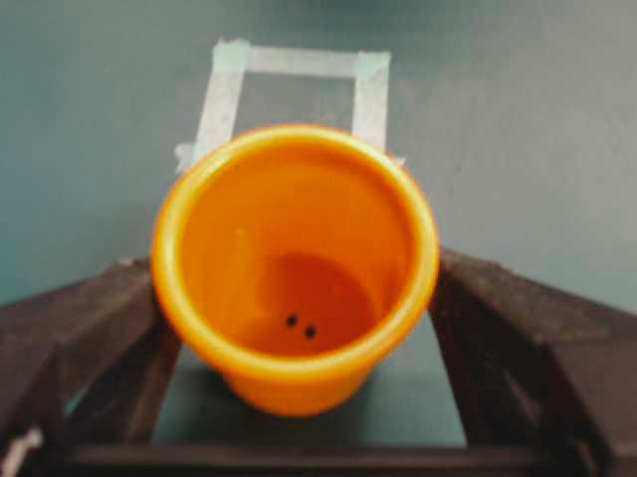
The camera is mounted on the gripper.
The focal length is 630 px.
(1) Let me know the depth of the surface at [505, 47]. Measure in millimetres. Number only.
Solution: 238
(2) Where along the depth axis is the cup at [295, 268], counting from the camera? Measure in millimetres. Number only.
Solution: 165
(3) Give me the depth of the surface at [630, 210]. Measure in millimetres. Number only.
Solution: 202
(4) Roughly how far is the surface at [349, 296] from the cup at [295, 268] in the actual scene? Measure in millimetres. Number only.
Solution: 16
